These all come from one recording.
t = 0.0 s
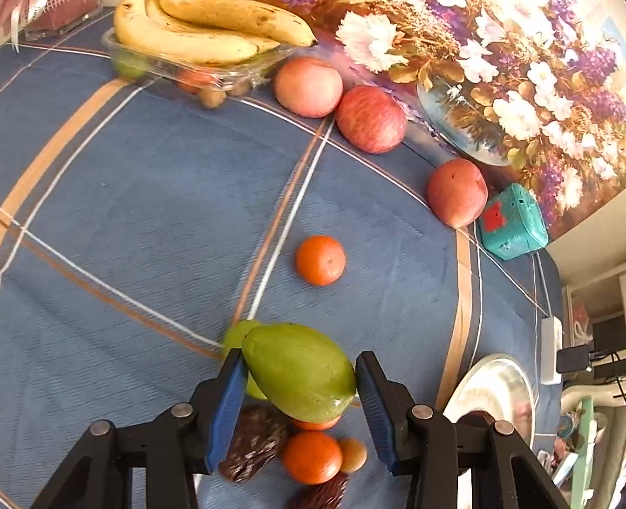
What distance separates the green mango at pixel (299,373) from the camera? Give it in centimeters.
9.5 cm
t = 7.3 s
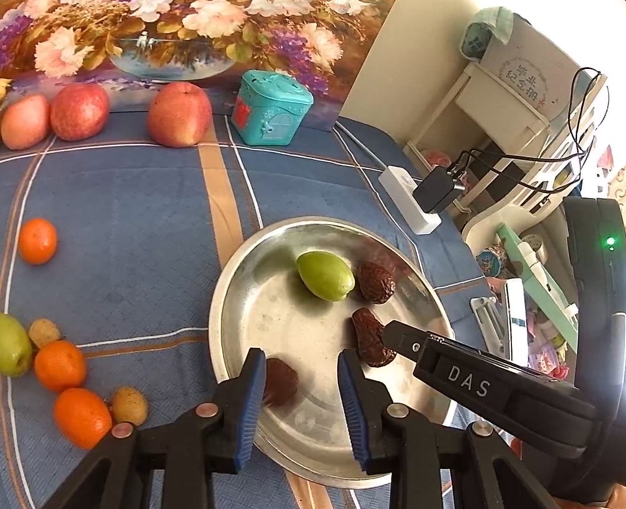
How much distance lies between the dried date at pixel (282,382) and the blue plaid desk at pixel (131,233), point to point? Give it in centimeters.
16.7 cm
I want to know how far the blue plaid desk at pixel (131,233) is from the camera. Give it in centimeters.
19.7 cm
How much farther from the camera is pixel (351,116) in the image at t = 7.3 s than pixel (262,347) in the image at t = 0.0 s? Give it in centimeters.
43.2 cm
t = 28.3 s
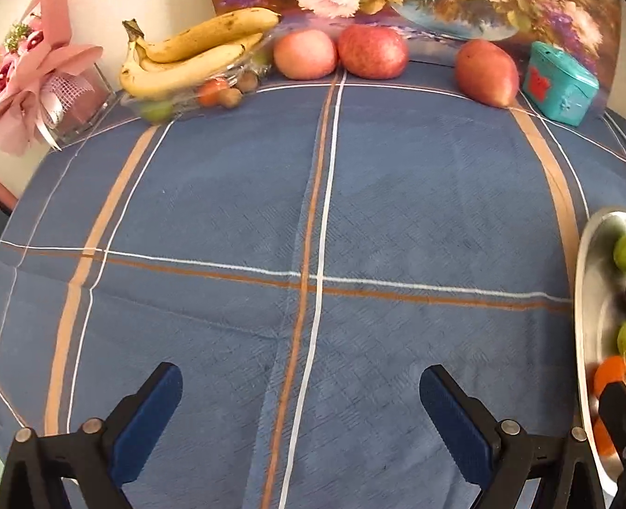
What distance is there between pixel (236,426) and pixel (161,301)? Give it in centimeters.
10.2 cm
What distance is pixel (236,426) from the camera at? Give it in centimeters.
13.7 cm
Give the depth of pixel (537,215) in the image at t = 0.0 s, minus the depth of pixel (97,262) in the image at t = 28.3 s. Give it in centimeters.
8.2 cm
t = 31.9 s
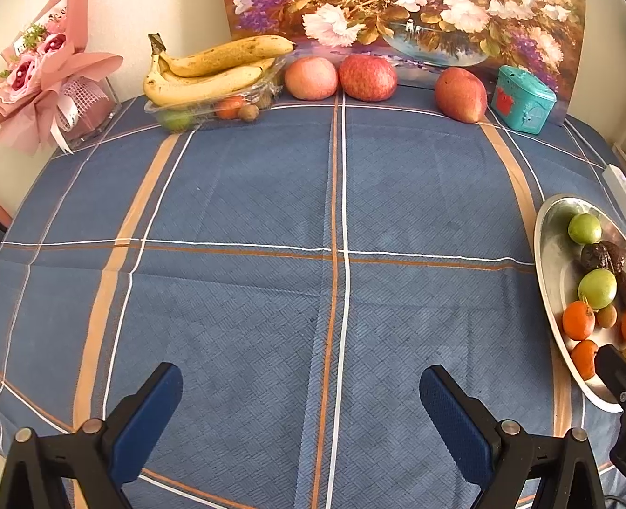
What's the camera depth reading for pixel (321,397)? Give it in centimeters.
17.3 cm
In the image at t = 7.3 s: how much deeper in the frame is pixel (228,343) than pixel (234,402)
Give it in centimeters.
9.5 cm
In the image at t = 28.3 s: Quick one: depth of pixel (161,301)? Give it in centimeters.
18.1 cm
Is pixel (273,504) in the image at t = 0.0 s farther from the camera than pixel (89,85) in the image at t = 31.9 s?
No
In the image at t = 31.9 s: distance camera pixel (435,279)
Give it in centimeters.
21.1 cm
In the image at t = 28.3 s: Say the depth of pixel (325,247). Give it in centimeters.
18.2 cm
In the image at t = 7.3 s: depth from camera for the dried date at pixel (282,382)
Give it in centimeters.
18.8 cm
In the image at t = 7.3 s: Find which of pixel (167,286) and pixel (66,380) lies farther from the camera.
Pixel (167,286)
